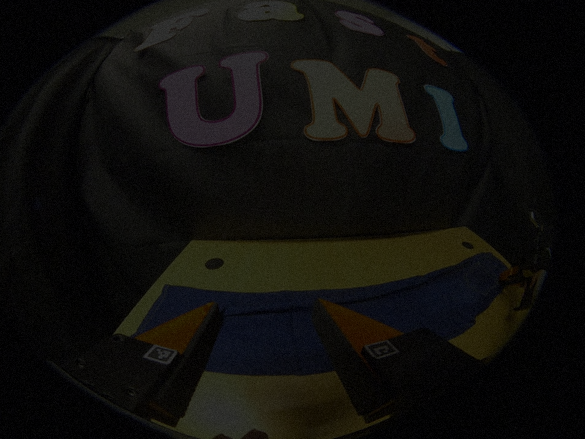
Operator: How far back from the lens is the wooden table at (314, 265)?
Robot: 48 cm.
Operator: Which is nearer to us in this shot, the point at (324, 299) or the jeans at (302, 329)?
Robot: The jeans at (302, 329).
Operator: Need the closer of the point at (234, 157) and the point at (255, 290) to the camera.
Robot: The point at (255, 290).
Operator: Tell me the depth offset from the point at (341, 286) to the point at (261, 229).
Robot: 17 cm.
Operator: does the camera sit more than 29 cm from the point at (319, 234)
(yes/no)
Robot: Yes.
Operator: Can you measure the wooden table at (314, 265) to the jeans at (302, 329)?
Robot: 22 cm.
